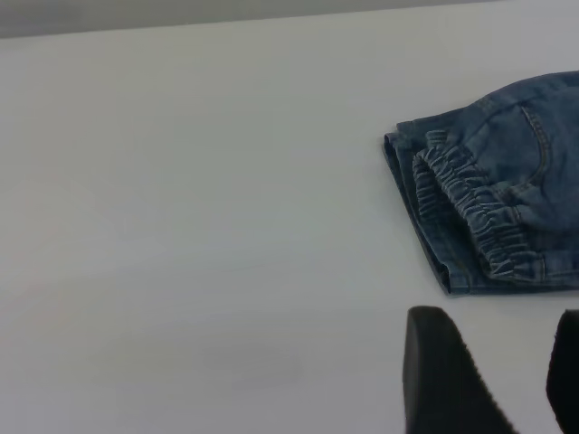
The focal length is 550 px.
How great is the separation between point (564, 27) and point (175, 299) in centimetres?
59.4

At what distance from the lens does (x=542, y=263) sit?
0.450 meters

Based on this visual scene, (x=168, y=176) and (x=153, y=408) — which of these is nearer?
(x=153, y=408)

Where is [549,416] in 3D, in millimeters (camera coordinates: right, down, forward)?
(190, 144, 418)

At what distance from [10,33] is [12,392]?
45.5 cm

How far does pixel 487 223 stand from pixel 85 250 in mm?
342

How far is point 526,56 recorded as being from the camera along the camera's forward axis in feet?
2.192

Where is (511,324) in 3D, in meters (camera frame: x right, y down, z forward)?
(0.178, 0.083, 0.460)

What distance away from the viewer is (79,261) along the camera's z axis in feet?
1.566

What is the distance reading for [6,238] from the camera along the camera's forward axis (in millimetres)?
488

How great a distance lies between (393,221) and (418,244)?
0.106 ft

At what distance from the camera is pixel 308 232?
0.504m

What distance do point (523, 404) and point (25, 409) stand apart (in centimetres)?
36.7

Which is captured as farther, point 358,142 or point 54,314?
point 358,142

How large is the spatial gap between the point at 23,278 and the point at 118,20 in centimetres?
38.3

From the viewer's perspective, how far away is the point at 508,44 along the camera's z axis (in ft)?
2.232

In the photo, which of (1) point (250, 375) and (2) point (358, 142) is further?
(2) point (358, 142)

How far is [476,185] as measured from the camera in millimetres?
480

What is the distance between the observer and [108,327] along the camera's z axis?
1.454ft

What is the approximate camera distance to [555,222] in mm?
463

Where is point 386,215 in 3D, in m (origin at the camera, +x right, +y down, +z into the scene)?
(0.086, -0.007, 0.520)
